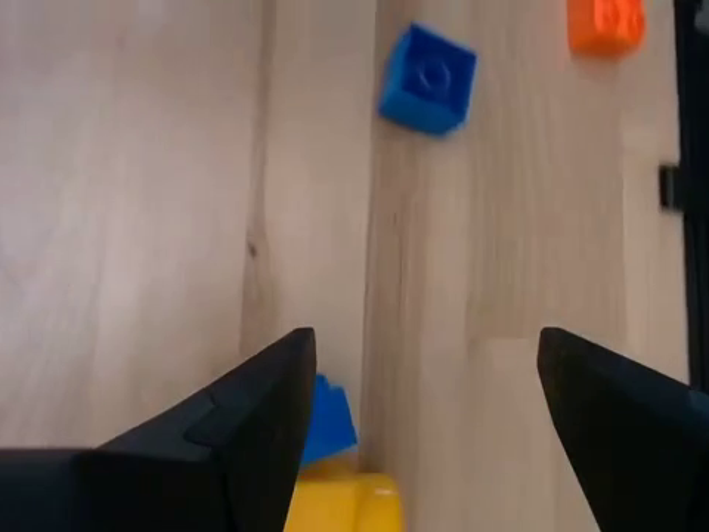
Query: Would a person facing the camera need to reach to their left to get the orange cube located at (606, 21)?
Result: Yes.
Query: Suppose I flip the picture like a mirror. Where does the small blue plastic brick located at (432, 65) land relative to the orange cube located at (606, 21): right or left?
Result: Right.
